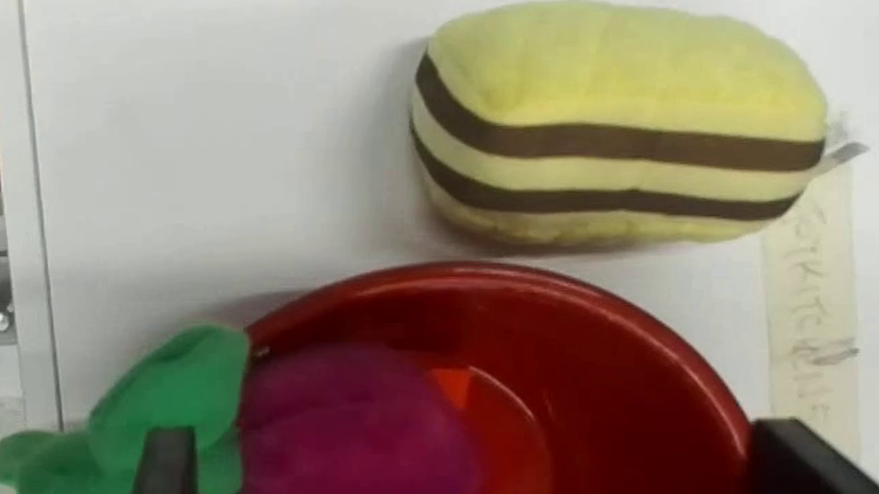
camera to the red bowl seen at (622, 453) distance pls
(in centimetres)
25.1 centimetres

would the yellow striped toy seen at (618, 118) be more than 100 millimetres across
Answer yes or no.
No

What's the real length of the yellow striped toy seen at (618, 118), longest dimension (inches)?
3.4 inches

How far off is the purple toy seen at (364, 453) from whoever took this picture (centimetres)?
20.5 centimetres

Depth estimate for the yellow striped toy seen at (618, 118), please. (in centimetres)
20.4 centimetres

